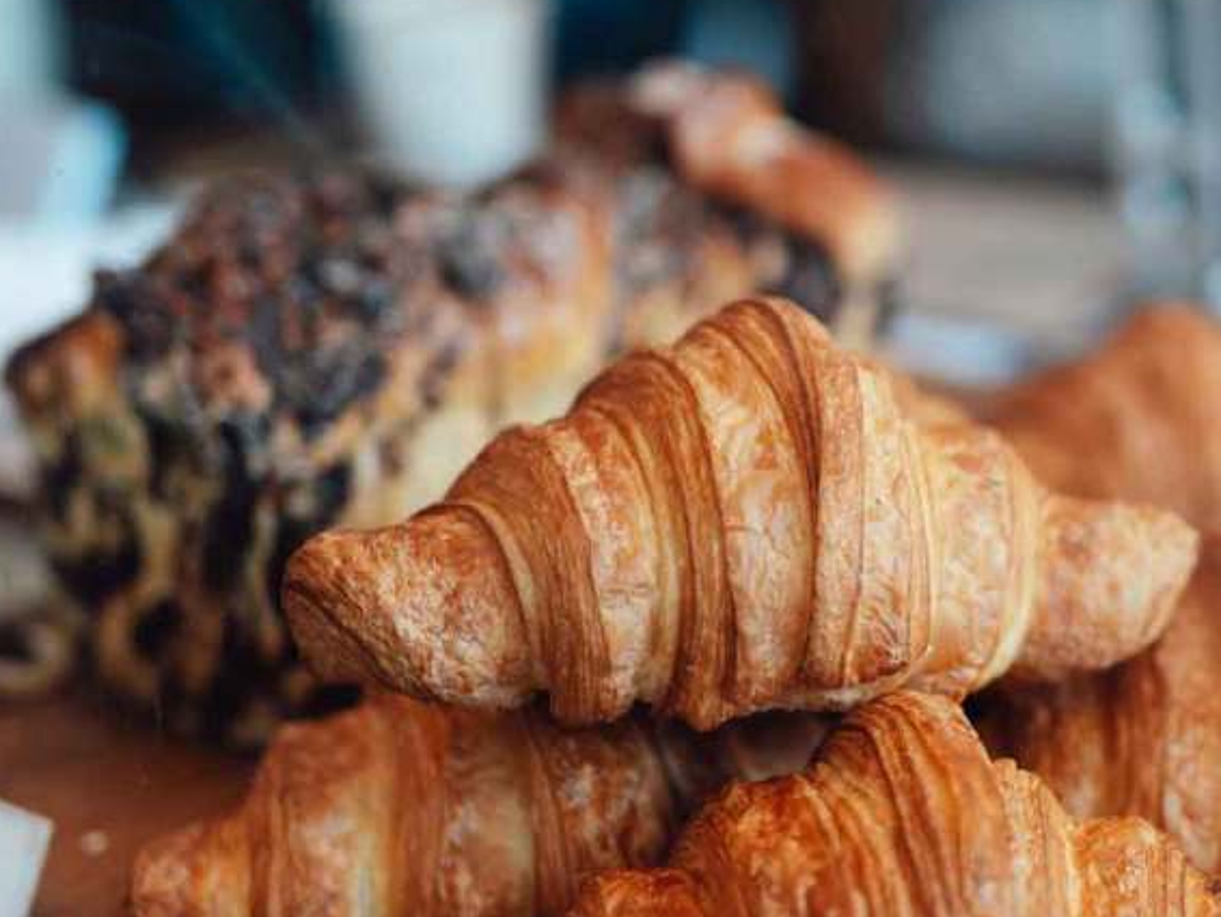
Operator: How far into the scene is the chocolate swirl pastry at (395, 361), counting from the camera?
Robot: ~84.0 centimeters.
